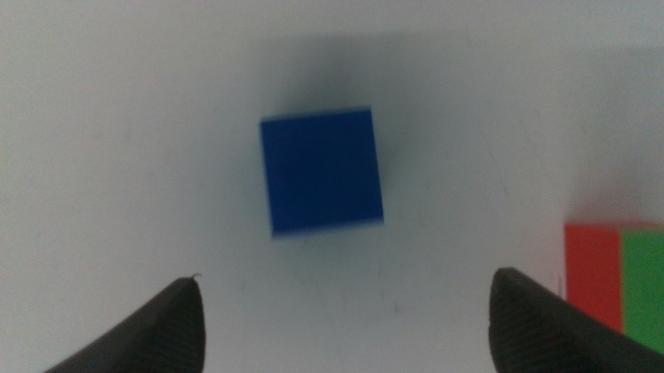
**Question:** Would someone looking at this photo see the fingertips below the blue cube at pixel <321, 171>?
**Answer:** Yes.

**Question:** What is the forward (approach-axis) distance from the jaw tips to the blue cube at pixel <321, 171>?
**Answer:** 9.0 centimetres.

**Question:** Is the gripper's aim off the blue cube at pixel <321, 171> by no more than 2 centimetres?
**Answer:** Yes.

